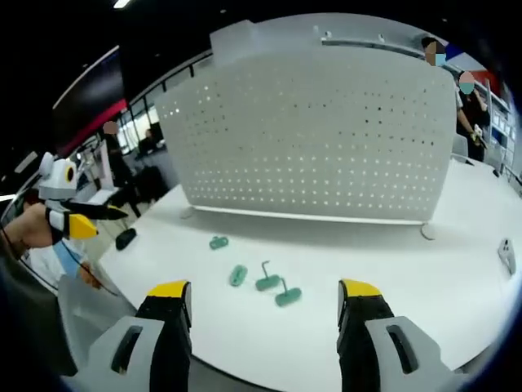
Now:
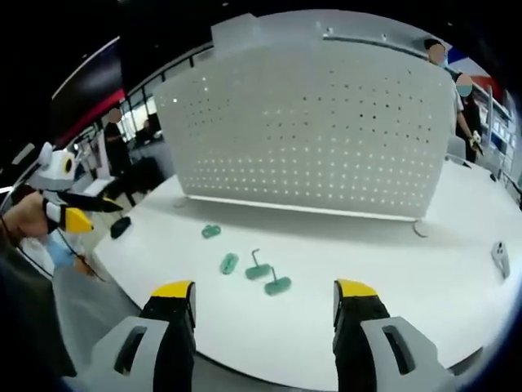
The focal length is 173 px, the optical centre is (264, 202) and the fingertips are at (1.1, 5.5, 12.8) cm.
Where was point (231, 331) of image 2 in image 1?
[241, 343]
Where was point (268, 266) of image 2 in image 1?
[278, 278]
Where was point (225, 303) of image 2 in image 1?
[235, 315]
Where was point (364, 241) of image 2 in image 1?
[372, 247]
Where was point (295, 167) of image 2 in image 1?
[301, 176]
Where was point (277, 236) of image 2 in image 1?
[286, 246]
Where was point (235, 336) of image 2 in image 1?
[245, 347]
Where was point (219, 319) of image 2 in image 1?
[227, 330]
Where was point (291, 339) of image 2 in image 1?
[302, 349]
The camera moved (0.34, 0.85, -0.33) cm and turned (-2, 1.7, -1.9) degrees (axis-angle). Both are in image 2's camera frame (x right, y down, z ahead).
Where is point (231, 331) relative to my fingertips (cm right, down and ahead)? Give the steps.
Match in image 1: (241, 343)
Lens distortion: too large to triangulate
Depth by eye ≈ 20.3 cm
Right of the camera ≈ -4.9 cm
Down from the camera ≈ 19.5 cm
Offset = (right, down, depth) − fingertips = (-4.9, 19.5, 20.3) − (1.1, 5.5, 12.8) = (-6.0, 14.0, 7.5) cm
Between the fingers? no
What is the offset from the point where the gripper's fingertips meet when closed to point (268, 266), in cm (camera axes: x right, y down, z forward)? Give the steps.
Match in image 1: (278, 278)
Lens distortion: small
Without the rotation = (278, 278) rotated by (2, -1.7, 1.9) degrees = (270, 271)
Shift in y = 271 − 266 = 5 px, too small to triangulate
Depth by eye ≈ 29.3 cm
Right of the camera ≈ 0.8 cm
Down from the camera ≈ 11.6 cm
Offset = (right, down, depth) − fingertips = (0.8, 11.6, 29.3) − (1.1, 5.5, 12.8) = (-0.3, 6.1, 16.5) cm
Between the fingers? no
